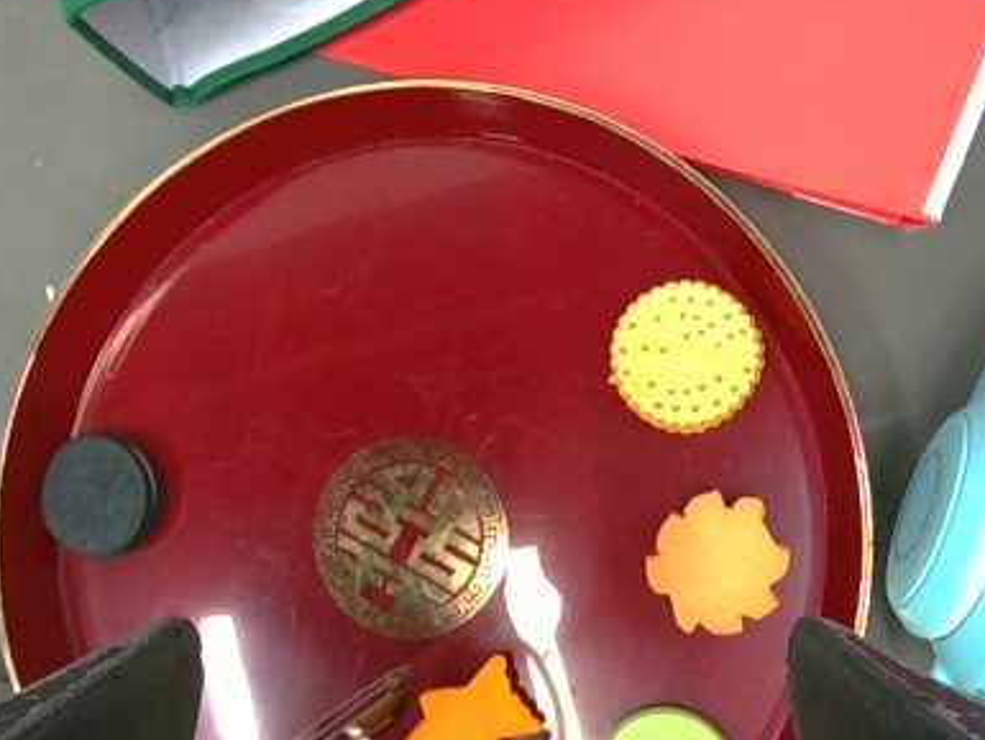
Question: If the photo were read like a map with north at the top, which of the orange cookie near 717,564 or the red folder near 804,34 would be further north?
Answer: The red folder

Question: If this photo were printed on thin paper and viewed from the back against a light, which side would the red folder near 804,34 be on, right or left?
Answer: Left

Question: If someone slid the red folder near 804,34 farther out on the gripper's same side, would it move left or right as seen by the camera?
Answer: Right

